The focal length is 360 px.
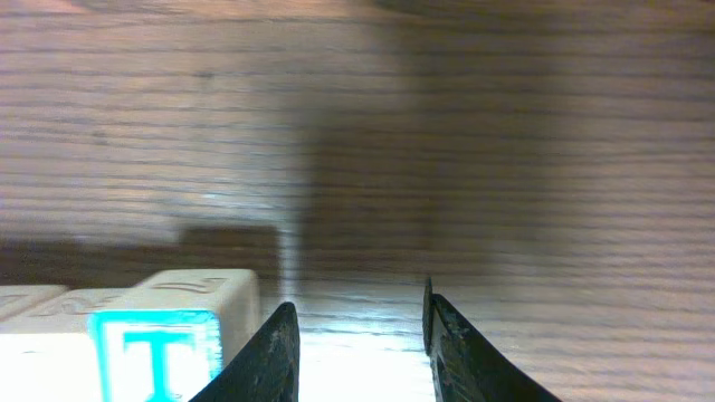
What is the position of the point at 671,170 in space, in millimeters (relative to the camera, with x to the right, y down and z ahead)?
(93, -8, 105)

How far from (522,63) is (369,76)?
0.144 ft

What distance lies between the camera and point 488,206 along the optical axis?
0.11m

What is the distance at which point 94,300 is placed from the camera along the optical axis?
104 millimetres

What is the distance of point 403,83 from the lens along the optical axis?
0.343ft

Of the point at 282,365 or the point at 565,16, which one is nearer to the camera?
the point at 282,365

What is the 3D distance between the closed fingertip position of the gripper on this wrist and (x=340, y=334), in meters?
0.02

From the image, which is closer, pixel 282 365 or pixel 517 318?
pixel 282 365

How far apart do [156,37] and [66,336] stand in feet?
0.27

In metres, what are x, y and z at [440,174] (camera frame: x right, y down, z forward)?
(0.026, -0.007, 0.107)

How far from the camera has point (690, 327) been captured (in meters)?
0.11

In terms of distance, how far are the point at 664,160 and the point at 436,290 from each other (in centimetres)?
7.6

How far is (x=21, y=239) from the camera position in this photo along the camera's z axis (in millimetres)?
114

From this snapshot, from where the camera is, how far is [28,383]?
0.09m

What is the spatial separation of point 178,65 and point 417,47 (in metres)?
0.07

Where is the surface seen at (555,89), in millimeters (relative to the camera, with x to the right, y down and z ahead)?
(58, -31, 103)

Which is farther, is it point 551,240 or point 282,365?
point 551,240

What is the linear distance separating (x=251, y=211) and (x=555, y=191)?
9.1 centimetres

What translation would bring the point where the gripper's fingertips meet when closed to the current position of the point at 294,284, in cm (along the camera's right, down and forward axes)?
(-1.8, -0.9, 1.7)

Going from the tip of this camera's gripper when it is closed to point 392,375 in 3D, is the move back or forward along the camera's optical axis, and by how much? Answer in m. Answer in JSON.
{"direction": "forward", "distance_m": 0.020}

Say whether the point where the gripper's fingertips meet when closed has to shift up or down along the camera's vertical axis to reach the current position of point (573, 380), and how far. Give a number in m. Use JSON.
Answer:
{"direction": "down", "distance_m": 0.022}

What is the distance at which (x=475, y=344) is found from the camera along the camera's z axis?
0.07 m

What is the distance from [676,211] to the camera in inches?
4.17

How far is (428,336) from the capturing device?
0.09 m
